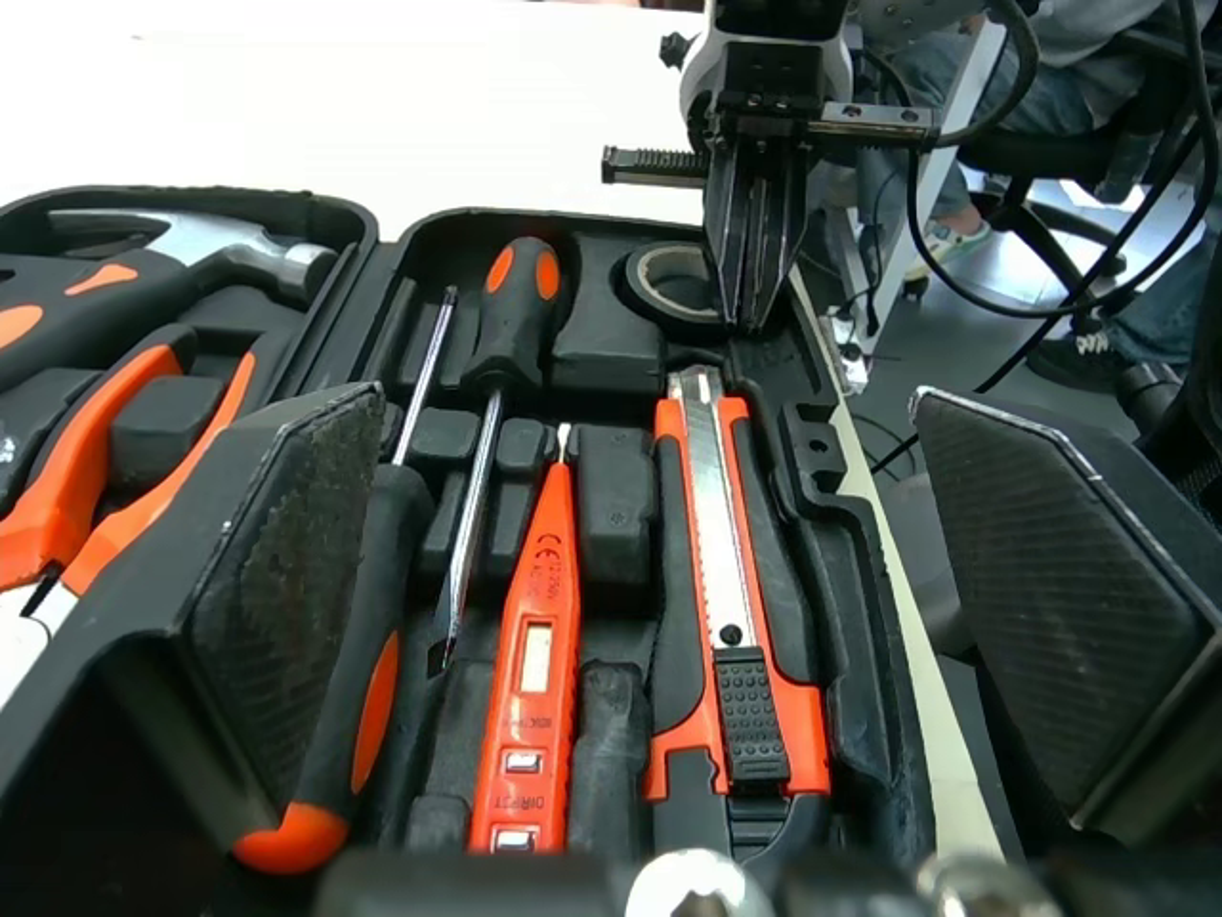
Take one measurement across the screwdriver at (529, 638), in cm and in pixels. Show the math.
True span ≈ 1.7 cm
Endpoints: (500, 636), (580, 642)
Apparent span = √((580 − 500)² + (642 − 636)²) = 80 px
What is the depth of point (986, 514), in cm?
8.3
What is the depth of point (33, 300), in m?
0.225
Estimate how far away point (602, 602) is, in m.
0.185
